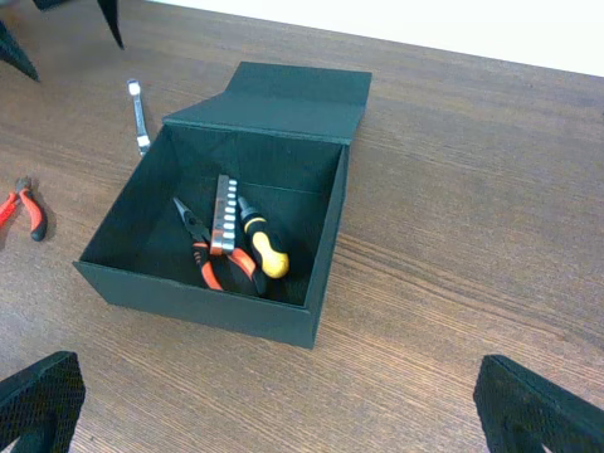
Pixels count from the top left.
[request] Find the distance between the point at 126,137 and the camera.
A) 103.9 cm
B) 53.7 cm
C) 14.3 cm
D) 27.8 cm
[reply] B) 53.7 cm
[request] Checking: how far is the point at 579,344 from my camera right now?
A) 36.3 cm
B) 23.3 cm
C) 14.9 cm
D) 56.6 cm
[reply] A) 36.3 cm
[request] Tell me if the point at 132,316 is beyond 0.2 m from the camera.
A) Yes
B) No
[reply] A) Yes
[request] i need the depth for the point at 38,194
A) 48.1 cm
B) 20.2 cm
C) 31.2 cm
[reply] A) 48.1 cm
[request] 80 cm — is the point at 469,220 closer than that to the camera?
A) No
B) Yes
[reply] B) Yes
